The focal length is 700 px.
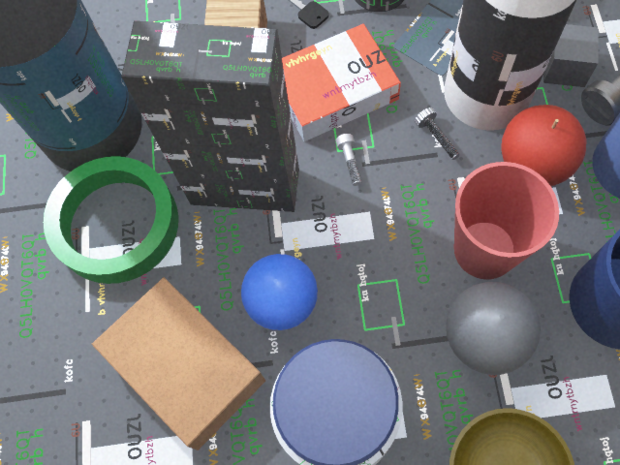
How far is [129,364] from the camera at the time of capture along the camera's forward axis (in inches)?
19.83

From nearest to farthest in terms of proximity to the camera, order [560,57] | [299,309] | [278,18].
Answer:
[299,309] → [560,57] → [278,18]

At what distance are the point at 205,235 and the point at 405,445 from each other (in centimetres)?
22.7

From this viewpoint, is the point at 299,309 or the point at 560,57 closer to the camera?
the point at 299,309

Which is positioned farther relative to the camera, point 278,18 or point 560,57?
point 278,18

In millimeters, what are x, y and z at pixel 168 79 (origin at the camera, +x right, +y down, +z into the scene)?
(-82, -88, 409)

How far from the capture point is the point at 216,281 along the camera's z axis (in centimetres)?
56.2

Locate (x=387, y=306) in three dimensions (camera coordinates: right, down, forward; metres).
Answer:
(0.061, 0.058, 0.546)

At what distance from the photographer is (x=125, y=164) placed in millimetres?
577

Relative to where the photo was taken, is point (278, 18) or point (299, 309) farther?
point (278, 18)

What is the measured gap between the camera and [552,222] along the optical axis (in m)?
0.475

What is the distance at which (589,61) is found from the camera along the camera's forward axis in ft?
1.885

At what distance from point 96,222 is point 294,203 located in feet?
0.538

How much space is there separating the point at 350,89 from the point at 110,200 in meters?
0.220

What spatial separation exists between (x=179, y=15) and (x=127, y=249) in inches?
9.08

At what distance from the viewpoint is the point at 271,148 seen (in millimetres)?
477

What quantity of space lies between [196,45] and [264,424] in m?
0.274

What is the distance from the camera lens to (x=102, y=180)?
58.8cm

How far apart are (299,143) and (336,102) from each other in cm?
4.9

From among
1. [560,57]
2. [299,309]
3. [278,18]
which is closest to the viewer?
[299,309]

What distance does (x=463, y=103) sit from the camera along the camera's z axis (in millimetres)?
578

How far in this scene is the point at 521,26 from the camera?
18.36 inches

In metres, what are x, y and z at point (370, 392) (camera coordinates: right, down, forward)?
(0.037, 0.098, 0.427)
